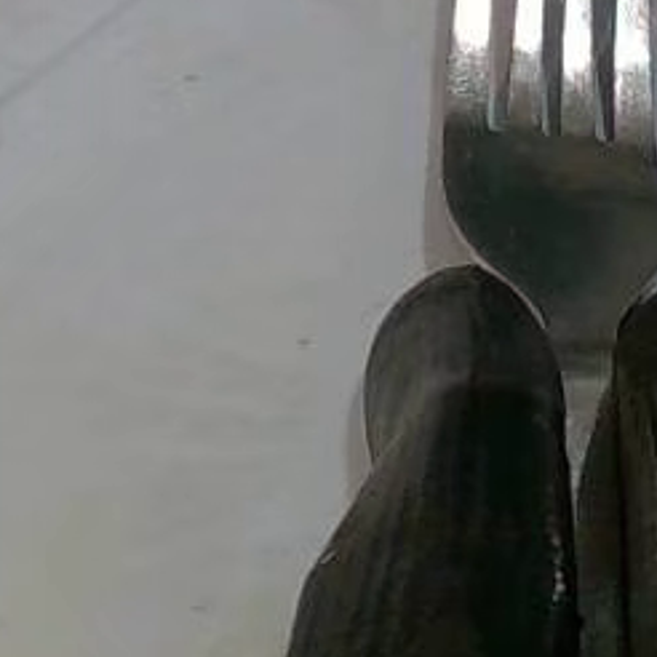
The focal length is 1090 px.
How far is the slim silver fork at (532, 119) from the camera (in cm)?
12.6
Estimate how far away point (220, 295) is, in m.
0.113
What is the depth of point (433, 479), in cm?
6.8
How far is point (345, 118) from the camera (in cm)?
12.2
